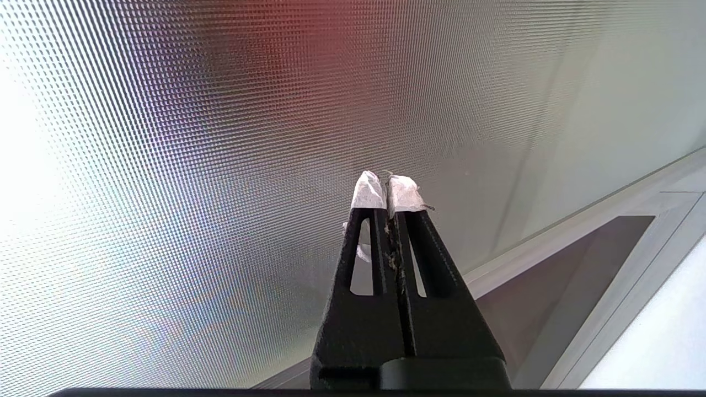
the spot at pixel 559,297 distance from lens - 49.3 centimeters
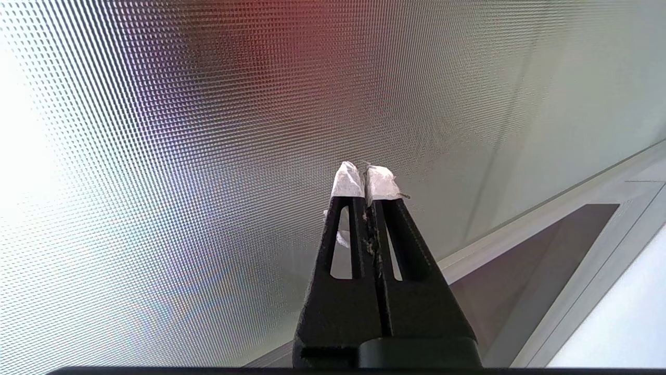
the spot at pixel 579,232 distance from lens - 43.3 centimeters
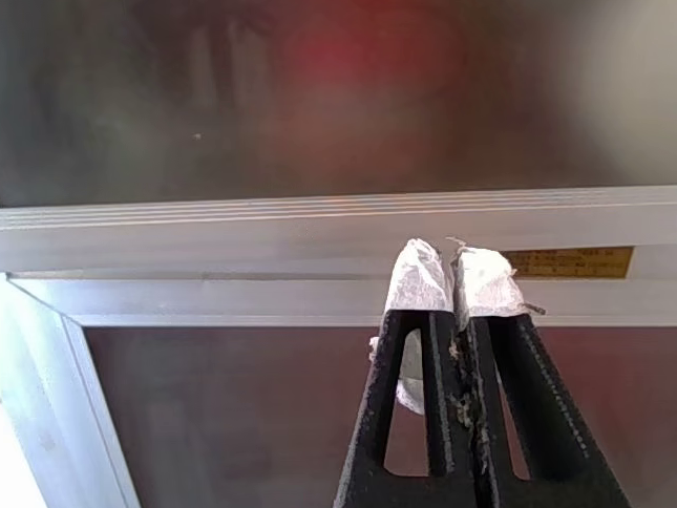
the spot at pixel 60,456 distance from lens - 45.7 centimeters
